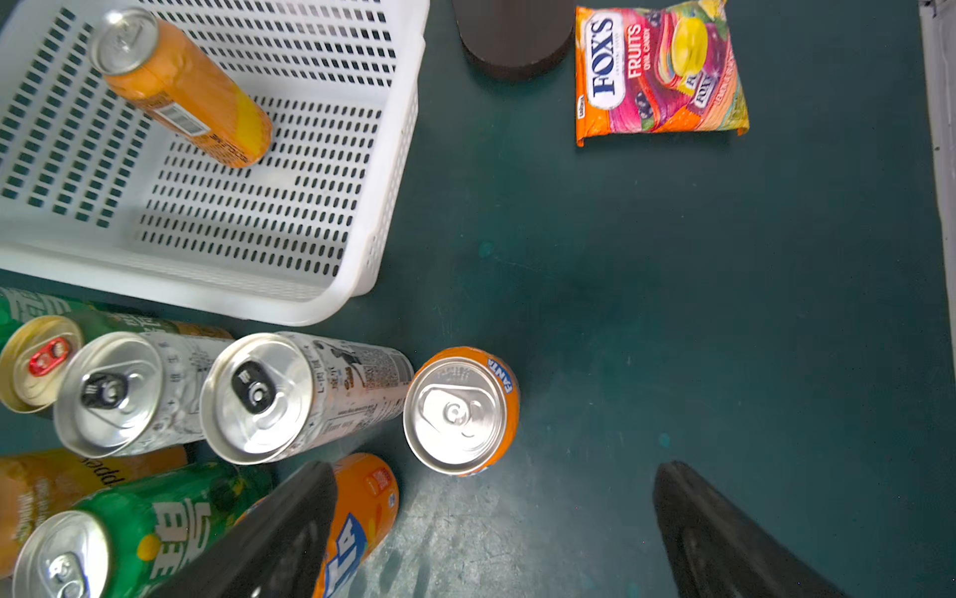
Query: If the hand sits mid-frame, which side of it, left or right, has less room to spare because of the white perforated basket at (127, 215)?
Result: left
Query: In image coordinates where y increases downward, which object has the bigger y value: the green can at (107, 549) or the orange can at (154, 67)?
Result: the green can
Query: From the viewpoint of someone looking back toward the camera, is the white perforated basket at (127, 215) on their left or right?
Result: right
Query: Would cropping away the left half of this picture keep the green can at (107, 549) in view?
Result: no
